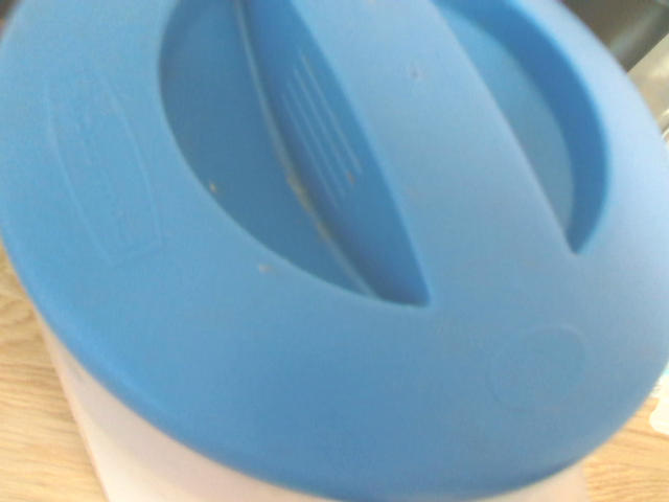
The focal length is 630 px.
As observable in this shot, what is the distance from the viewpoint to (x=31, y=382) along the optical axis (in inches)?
12.06

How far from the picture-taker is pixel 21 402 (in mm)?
301

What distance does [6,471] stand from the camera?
0.29 m

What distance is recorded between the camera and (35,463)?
291mm

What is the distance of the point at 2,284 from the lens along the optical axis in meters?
0.32
